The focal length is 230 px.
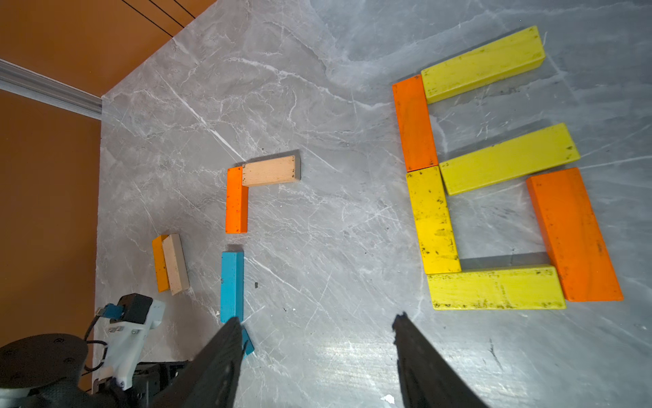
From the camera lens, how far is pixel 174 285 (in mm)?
370

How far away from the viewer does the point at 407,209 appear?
0.774 feet

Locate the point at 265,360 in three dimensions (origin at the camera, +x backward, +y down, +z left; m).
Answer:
(-0.295, 0.193, 0.069)

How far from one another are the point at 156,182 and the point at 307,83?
1.151 feet

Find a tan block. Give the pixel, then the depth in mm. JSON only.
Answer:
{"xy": [269, 171], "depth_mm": 303}

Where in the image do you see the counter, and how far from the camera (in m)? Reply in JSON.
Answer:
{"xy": [317, 106], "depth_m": 0.297}

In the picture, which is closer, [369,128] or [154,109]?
[369,128]

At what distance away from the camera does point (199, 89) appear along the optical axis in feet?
1.355

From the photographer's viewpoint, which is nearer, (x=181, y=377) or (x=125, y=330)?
(x=181, y=377)

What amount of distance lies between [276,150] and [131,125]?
1.372ft

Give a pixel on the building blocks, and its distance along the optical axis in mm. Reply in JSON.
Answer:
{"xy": [432, 218], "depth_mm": 211}

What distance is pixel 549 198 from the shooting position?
0.579 feet

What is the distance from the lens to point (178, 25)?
46.8cm

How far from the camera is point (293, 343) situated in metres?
0.279

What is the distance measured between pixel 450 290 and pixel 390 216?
0.082m

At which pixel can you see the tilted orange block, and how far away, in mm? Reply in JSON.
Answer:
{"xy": [573, 234], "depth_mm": 169}

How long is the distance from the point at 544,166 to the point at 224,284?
14.34 inches

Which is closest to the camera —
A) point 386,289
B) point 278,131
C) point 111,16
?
point 386,289

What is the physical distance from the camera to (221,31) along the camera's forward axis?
40.1 cm

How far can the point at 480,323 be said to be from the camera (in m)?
0.200

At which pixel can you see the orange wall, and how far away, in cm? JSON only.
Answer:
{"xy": [52, 52], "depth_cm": 48.7}

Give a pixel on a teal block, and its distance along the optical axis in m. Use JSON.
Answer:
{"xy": [232, 285], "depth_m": 0.312}

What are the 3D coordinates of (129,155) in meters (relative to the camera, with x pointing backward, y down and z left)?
(-0.506, -0.091, 0.420)
